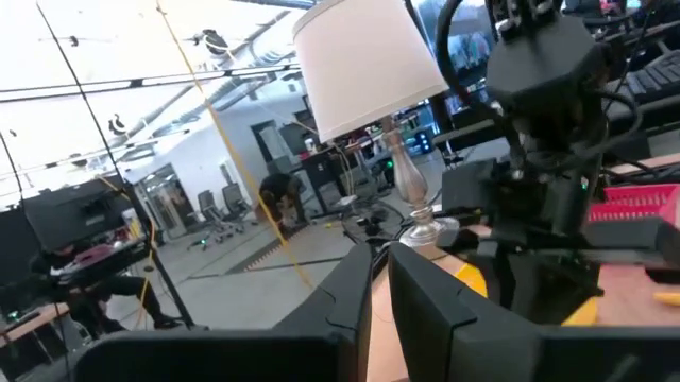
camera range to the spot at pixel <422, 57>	0.581 meters
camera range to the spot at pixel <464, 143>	1.146 meters
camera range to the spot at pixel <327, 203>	4.711 meters
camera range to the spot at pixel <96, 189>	1.990 meters
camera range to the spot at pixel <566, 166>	0.230 meters
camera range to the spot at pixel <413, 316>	0.080 meters
